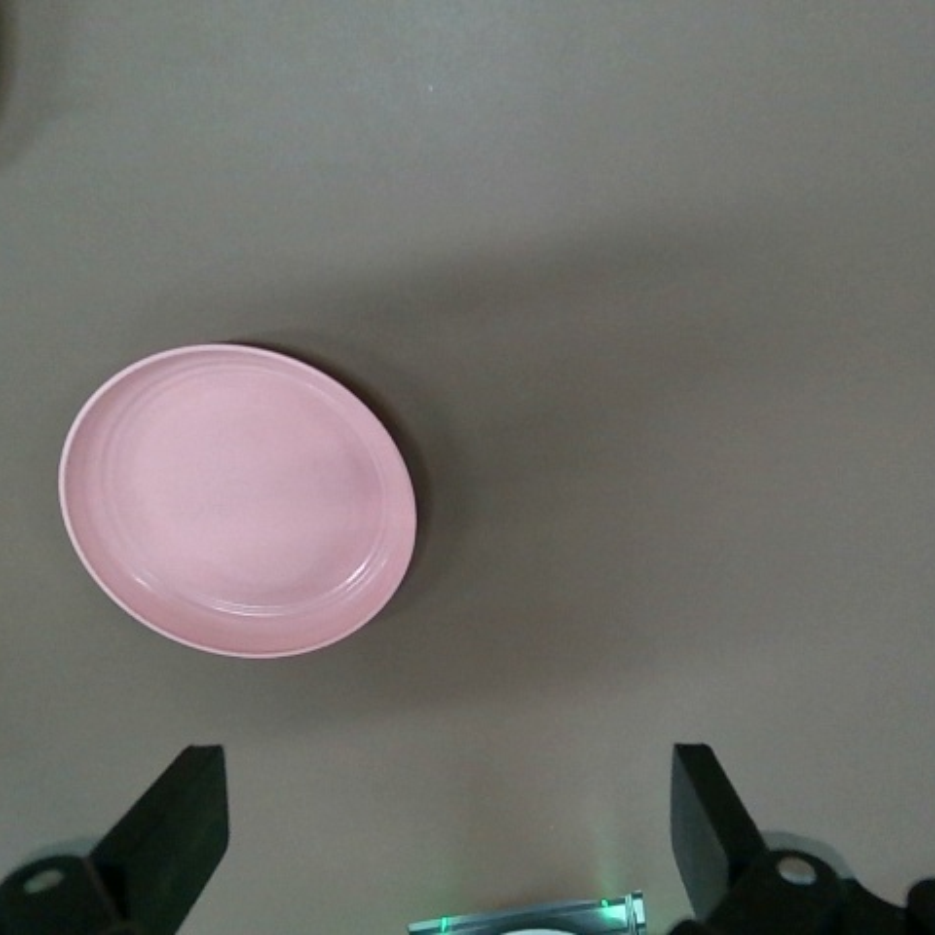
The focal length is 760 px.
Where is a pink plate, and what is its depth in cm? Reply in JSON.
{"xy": [240, 497], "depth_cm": 44.8}
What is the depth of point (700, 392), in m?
0.435
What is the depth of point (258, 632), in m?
0.474
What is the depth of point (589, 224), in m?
0.393
